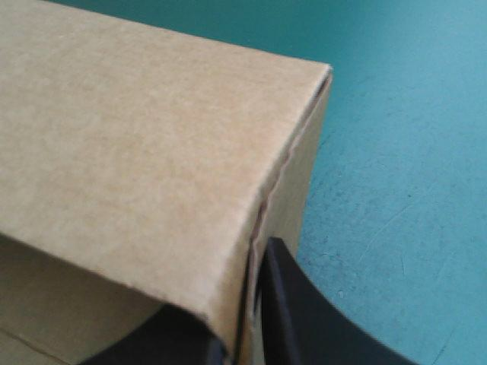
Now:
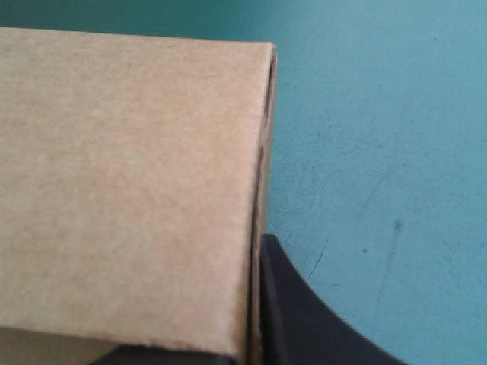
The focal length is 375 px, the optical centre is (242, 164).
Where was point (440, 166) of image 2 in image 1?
out of view
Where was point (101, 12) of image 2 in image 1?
[219, 15]
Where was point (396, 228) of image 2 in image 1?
out of view
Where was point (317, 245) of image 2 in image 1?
[443, 334]
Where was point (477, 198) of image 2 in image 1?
out of view
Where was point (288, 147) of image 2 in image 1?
[414, 197]
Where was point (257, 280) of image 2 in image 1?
on the gripper
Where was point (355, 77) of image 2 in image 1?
out of view
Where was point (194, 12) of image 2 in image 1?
[318, 28]
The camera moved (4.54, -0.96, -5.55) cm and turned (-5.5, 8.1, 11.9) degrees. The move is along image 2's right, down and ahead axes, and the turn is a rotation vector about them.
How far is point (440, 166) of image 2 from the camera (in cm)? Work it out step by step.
In image 1: out of view, so can't triangulate
Estimated depth ≈ 34.5 cm
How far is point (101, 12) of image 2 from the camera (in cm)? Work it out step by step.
In image 1: (219, 15)
Lens distortion: small
With the camera's turn undone = (219, 15) rotated by (5.5, -8.1, -11.9) degrees = (126, -18)
Disparity in y = -18 − 12 = -30 px
Pixels from centre = -18 − 164 = -182 px
Depth = (focal length × move down − pixels from centre × move ahead) / disparity = (375 × (-0.96) − (-182) × (-5.55)) / (-30) = (-360 − 1010.1) / (-30) = -1370.1 / (-30) = 45.7 cm
